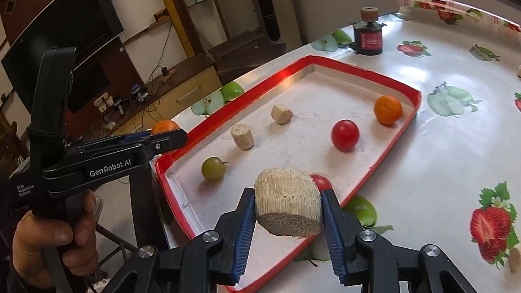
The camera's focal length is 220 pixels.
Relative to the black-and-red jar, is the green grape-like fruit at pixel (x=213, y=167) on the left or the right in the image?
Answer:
left
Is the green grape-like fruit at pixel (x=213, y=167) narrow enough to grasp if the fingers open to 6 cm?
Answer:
yes
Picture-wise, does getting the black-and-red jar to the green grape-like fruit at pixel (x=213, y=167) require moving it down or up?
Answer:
down
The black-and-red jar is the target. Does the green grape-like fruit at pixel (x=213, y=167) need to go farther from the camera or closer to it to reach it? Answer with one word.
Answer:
farther
